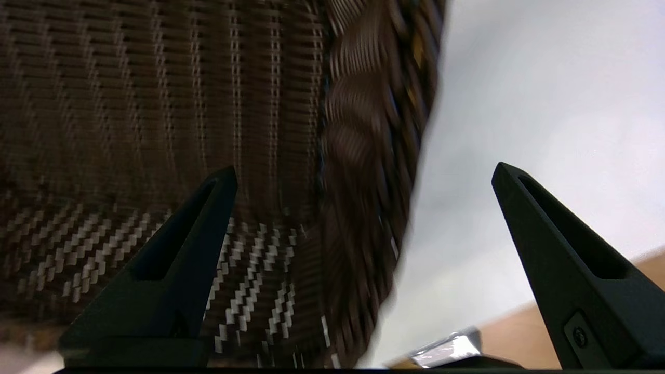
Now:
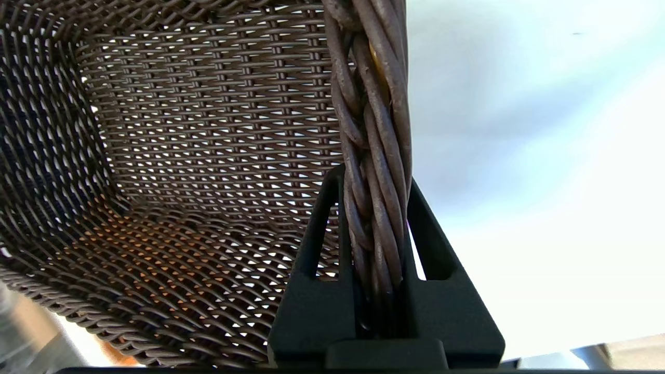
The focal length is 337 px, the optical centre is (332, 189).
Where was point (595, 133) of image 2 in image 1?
[506, 66]
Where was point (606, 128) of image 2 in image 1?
[516, 60]
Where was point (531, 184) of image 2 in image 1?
[438, 132]
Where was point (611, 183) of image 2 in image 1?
[518, 127]
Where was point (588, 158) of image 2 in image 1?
[497, 98]
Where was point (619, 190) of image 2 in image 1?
[525, 135]
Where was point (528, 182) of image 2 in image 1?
[435, 130]
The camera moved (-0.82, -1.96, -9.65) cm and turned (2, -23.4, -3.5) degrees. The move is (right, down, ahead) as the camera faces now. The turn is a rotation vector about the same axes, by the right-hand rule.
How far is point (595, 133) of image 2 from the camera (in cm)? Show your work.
Match in image 1: (506, 66)
Lens distortion: small
Corrected for the turn = (506, 66) rotated by (-2, 23.4, 3.5) degrees = (750, 53)
Parallax in x = 750 − 595 = 155 px
Pixels from centre = 750 − 332 = 418 px
Depth = (focal length × move right − pixels from centre × move ahead) ÷ parallax = (337 × (-0.82) − 418 × (-9.65)) ÷ 155 = (-276.34 − (-4033.7)) ÷ 155 = 3757.36 ÷ 155 = 24.2 cm
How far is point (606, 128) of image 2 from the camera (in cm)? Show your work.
Match in image 1: (516, 60)
Lens distortion: small
Corrected for the turn = (516, 60) rotated by (-2, 23.4, 3.5) degrees = (770, 43)
Parallax in x = 770 − 606 = 164 px
Pixels from centre = 770 − 332 = 438 px
Depth = (focal length × move right − pixels from centre × move ahead) ÷ parallax = (337 × (-0.82) − 438 × (-9.65)) ÷ 164 = (-276.34 − (-4226.7)) ÷ 164 = 3950.36 ÷ 164 = 24.1 cm
